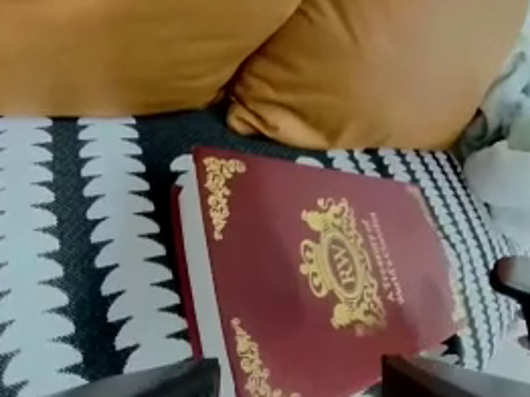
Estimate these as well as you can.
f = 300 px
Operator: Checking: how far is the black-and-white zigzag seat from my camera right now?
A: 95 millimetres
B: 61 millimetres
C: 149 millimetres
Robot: C: 149 millimetres
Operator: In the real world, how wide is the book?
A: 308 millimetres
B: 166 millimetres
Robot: B: 166 millimetres
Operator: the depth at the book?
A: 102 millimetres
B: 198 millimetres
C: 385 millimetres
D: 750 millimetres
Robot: B: 198 millimetres
